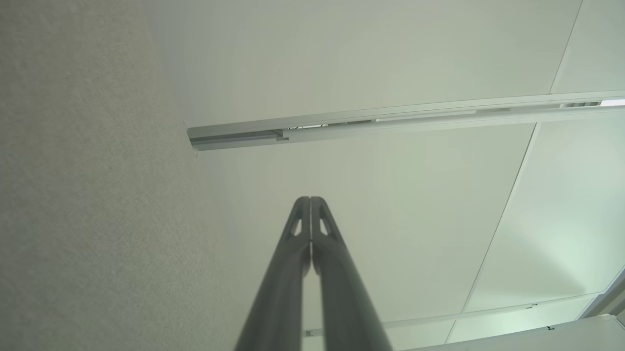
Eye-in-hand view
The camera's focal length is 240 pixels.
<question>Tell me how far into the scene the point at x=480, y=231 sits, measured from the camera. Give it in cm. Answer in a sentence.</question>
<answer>That's 89.6 cm.</answer>
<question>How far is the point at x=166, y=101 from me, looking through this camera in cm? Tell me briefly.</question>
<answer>Roughly 31.3 cm.</answer>
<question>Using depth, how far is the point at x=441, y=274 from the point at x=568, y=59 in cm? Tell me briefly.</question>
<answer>About 83.5 cm.</answer>
